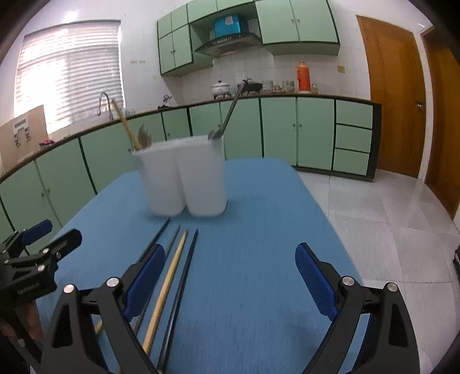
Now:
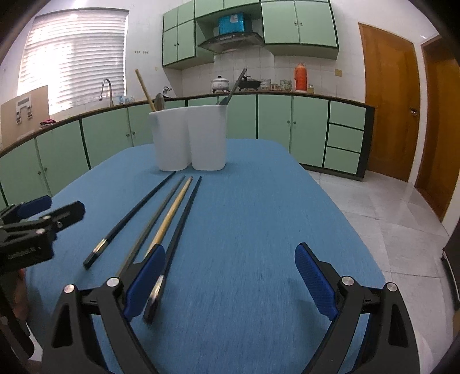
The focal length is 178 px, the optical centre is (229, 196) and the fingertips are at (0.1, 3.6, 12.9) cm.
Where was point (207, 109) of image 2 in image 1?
[198, 146]
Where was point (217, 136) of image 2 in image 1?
[213, 175]
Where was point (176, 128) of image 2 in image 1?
[165, 168]
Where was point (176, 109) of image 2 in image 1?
[162, 147]
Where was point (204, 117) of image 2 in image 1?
[196, 156]
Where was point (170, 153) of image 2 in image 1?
[162, 196]
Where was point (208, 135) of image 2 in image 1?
[203, 177]
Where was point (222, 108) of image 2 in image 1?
[217, 143]
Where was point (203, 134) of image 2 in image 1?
[197, 176]
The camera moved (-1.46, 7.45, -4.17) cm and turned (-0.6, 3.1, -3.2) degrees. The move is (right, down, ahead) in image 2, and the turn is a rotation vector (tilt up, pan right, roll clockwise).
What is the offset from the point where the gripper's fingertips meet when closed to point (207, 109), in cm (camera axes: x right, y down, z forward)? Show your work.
Match in image 1: (198, 146)
Lens distortion: too large to triangulate
Depth by eye ≈ 27.8 cm
Right of the camera ≈ -3.8 cm
Down from the camera ≈ -14.9 cm
From the fingertips = (right, down, depth) - fingertips = (-3.8, -14.9, 27.8) - (0.1, 3.6, 12.9) = (-3.9, -18.5, 14.9) cm
Between the fingers? no
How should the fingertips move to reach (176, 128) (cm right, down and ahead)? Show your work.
Match in image 1: (165, 168)
Lens distortion: too large to triangulate
Depth by eye ≈ 30.2 cm
Right of the camera ≈ -10.0 cm
Down from the camera ≈ -12.7 cm
From the fingertips = (right, down, depth) - fingertips = (-10.0, -12.7, 30.2) - (0.1, 3.6, 12.9) = (-10.1, -16.3, 17.3) cm
Between the fingers? no
